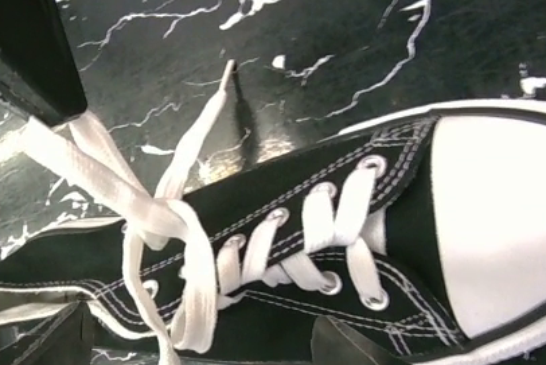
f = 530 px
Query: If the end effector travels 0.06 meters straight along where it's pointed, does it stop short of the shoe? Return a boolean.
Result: False
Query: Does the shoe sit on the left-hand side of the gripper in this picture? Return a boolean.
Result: False
